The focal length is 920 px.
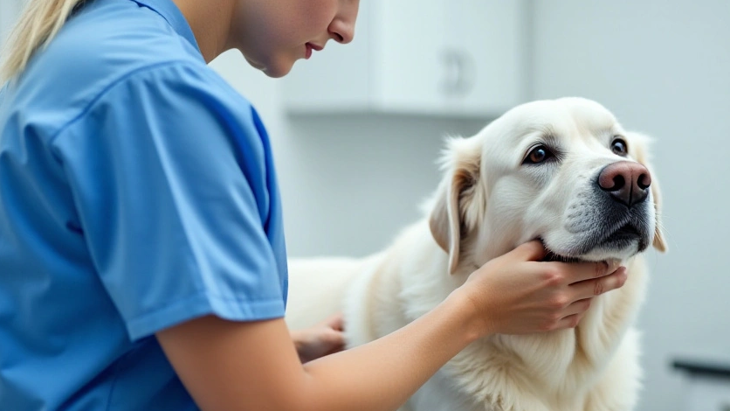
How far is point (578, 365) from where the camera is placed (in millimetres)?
1323

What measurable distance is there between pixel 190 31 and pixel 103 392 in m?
0.39

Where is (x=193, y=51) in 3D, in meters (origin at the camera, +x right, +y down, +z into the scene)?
(-0.17, -0.16, 0.94)

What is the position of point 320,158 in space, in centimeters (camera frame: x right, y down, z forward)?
(-18, -19, 372)

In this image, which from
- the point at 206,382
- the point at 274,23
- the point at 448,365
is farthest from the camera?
the point at 448,365

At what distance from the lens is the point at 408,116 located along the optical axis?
4.21 m

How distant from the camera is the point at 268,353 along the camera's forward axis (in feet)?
2.71

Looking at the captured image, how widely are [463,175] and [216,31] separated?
1.69 feet

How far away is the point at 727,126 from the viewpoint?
399 cm

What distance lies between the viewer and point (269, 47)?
3.45 ft

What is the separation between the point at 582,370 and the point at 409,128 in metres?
2.96

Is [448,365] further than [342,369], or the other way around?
[448,365]

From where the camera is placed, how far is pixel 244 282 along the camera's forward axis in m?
0.82

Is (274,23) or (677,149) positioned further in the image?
(677,149)

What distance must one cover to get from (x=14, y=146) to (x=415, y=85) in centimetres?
277

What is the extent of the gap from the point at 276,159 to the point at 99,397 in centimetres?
266

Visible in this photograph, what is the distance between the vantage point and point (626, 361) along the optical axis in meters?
1.43

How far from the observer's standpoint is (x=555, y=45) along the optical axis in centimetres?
444

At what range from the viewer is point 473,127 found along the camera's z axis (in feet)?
14.8

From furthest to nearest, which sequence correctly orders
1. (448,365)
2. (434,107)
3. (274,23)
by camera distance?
(434,107), (448,365), (274,23)

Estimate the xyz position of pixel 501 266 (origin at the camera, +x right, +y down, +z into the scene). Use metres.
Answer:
(0.17, 0.07, 1.12)

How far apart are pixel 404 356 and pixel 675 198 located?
344cm

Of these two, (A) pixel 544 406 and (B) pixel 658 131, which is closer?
(A) pixel 544 406
